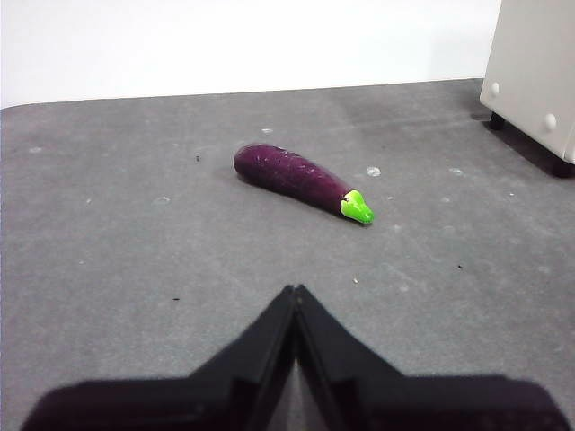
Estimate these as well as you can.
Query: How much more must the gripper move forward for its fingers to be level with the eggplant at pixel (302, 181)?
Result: about 26.9 centimetres
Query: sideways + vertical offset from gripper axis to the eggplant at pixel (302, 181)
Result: right: 0.6 centimetres, then down: 3.4 centimetres
